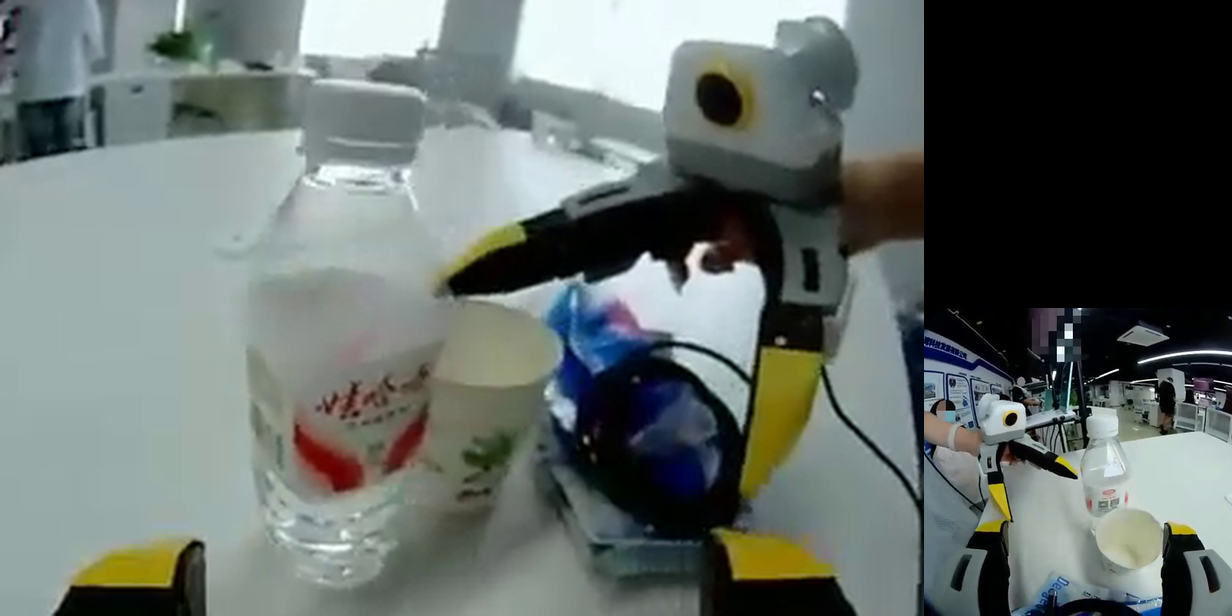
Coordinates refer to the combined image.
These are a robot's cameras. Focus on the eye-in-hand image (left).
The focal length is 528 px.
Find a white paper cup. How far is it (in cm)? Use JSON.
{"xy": [483, 411], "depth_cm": 18.8}
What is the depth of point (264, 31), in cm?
425.5
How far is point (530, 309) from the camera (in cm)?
43.1
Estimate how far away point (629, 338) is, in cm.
33.5
